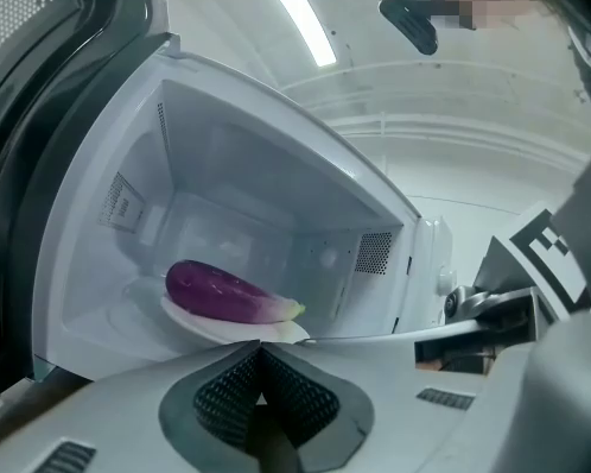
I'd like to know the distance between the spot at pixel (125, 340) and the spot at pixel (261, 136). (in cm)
17.9cm

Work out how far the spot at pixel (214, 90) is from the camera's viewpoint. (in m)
0.099m

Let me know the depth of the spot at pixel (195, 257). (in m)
0.315m

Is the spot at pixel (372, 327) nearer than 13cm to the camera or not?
no

